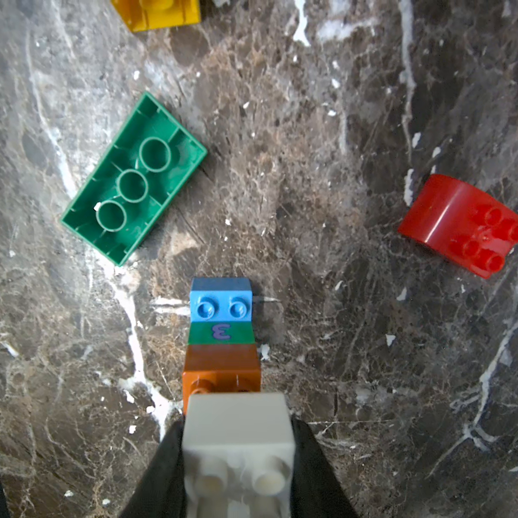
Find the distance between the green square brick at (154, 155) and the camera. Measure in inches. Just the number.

5.0

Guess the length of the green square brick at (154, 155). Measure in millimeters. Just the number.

64

